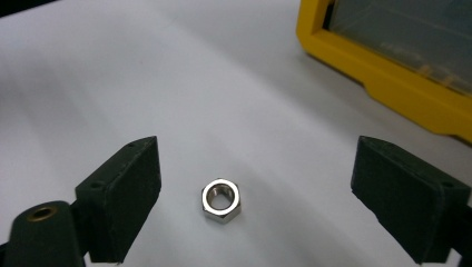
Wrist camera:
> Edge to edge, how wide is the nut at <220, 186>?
around 0.019 m
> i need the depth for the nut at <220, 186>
around 0.135 m
